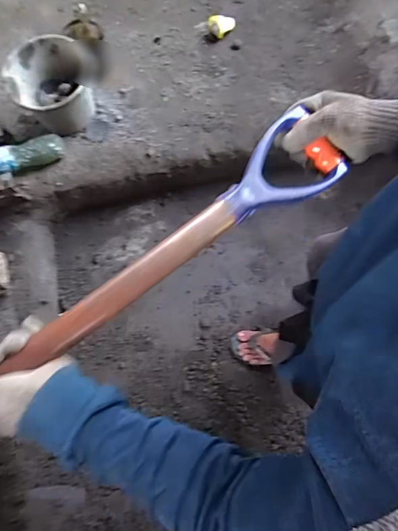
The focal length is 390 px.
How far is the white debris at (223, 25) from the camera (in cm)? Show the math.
Edge pixels: (207, 25), (235, 25)
Physical span ≈ 10.1 cm
Span in the image = 235 − 207 = 28 px
Depth = focal length × physical span ÷ span in the image = 390 × 10.1 ÷ 28 = 140.7 cm
